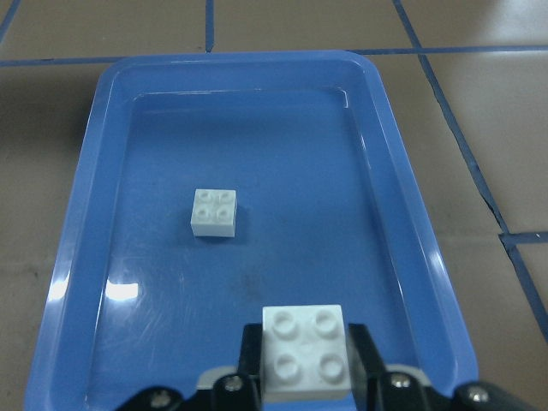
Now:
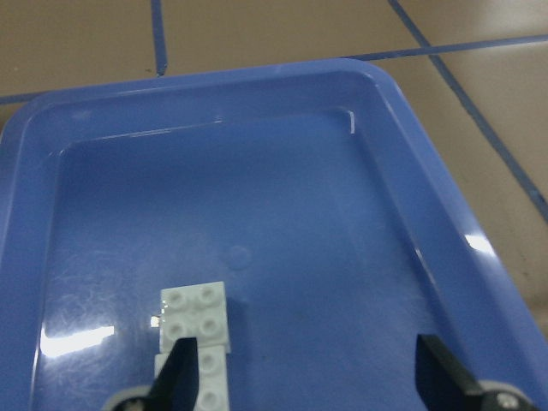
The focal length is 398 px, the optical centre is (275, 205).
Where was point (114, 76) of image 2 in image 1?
[174, 50]
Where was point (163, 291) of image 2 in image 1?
[196, 190]
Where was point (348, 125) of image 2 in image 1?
[343, 101]
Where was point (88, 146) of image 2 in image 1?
[153, 98]
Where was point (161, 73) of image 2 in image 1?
[208, 50]
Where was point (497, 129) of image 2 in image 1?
[457, 115]
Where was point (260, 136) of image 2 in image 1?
[275, 103]
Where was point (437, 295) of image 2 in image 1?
[379, 219]
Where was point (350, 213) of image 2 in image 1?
[330, 161]
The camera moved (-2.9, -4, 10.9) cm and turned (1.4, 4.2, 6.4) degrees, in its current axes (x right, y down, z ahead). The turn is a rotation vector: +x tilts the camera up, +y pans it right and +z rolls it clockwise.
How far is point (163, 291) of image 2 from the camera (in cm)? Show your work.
Match in image 1: (196, 190)
Lens distortion: small
With the camera's turn undone = (196, 190) rotated by (-1.4, -4.2, -6.4) degrees = (165, 210)
Shift in y = 210 − 291 = -81 px
Pixels from centre = 210 − 205 = 5 px
Depth = (focal length × move down − pixels from centre × move ahead) / shift = (398 × (-4) − 5 × 10.9) / (-81) = (-1592 − 54.5) / (-81) = -1646.5 / (-81) = 20.3 cm
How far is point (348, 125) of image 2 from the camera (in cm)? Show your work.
Match in image 1: (343, 101)
Lens distortion: small
With the camera's turn undone = (343, 101) rotated by (-1.4, -4.2, -6.4) degrees = (302, 107)
Shift in x = 302 − 348 = -46 px
Pixels from centre = 302 − 275 = 27 px
Depth = (focal length × move right − pixels from centre × move ahead) / shift = (398 × (-2.9) − 27 × 10.9) / (-46) = (-1154.2 − 294.3) / (-46) = -1448.5 / (-46) = 31.5 cm
